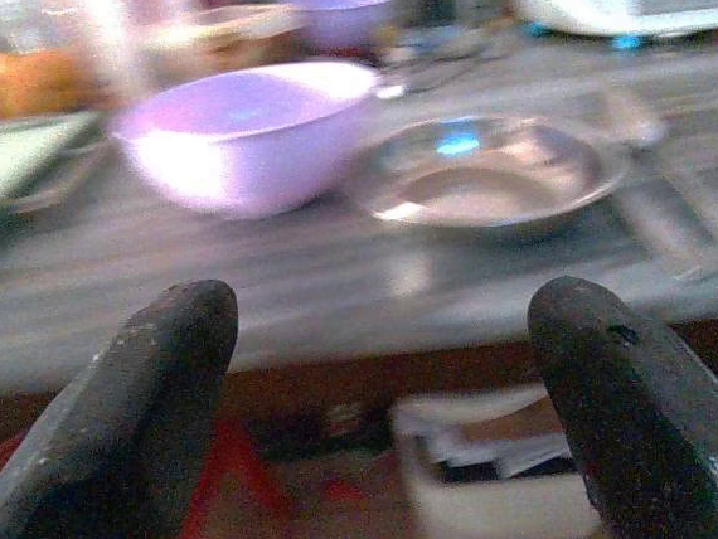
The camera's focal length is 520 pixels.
**Question:** which one closer to camera, pixel (464, 411) or pixel (204, 409)?
**Answer:** Pixel (204, 409).

**Question:** The metal dish at (489, 179) is how far from the camera, in metres?
**Answer:** 0.299 meters.

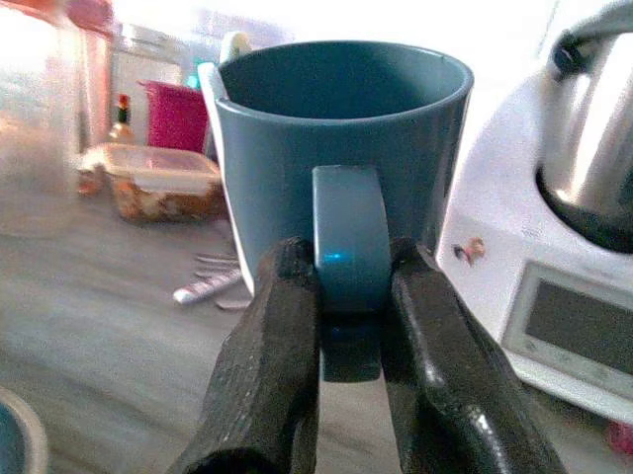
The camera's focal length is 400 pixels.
**Question:** which one closer to camera, pixel (525, 123) or the blue mug at (340, 148)?
**Answer:** The blue mug at (340, 148).

**Question:** Pixel (68, 152) is how far from the camera, in metres?
**Answer:** 0.377 meters.

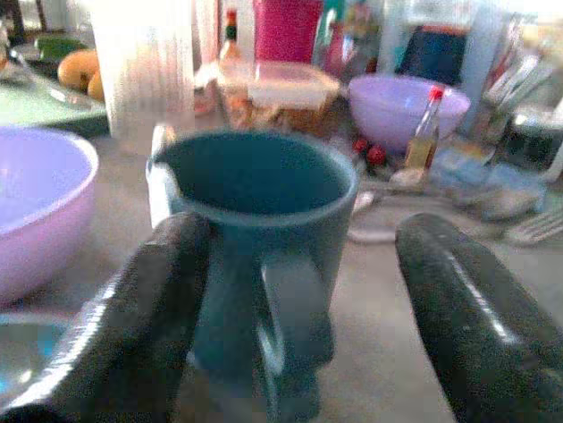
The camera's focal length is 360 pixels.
**Question:** which one closer to camera, pixel (397, 124) or the dark teal ceramic mug at (257, 256)?
**Answer:** The dark teal ceramic mug at (257, 256).

**Question:** Pixel (49, 83) is how far from the camera, in metres?
**Answer:** 0.472 meters.

